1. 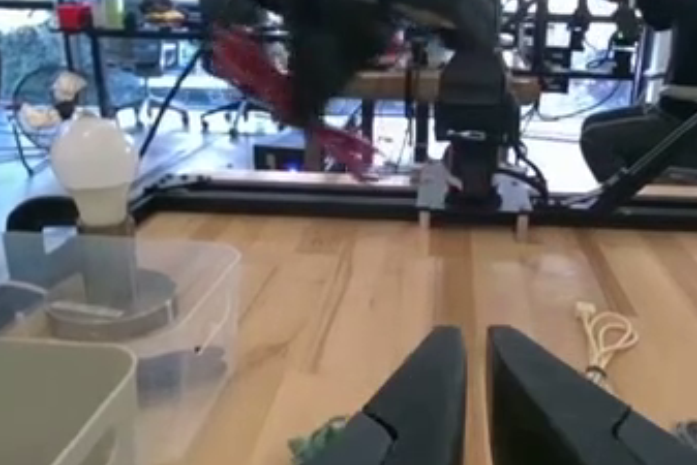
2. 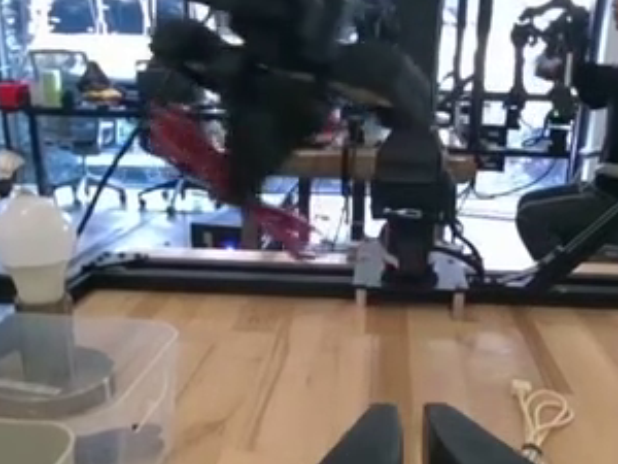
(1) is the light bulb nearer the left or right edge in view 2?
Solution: left
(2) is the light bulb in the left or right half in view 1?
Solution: left
